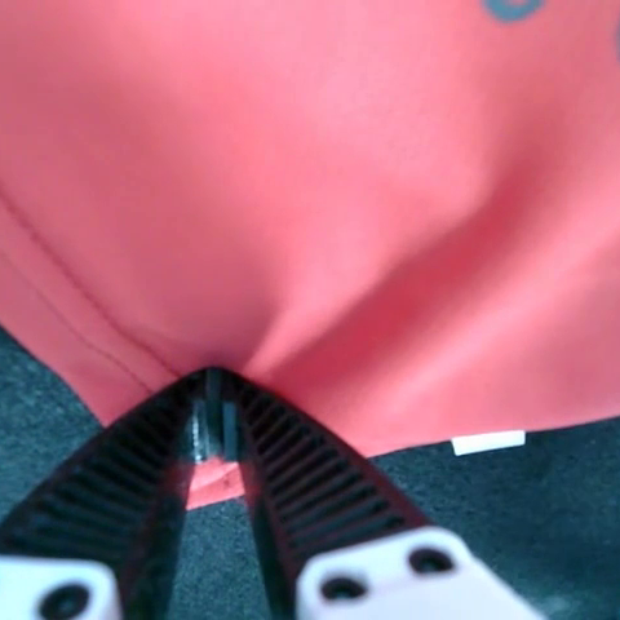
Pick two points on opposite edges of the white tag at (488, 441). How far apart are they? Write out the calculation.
Actual span ~ 1.7 cm
Edges: (453, 447), (524, 437)
Apparent span = sqrt((524 - 453)**2 + (447 - 437)**2) = 72 px
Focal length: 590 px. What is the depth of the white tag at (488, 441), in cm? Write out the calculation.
Depth = focal length * actual span / apparent span = 590 * 1.7 / 72 = 13.9 cm
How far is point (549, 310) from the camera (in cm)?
12.2
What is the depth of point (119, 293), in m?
0.129
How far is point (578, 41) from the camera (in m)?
0.096
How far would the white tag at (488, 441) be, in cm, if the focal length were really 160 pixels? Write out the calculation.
Depth = focal length * actual span / apparent span = 160 * 1.7 / 72 = 3.8 cm
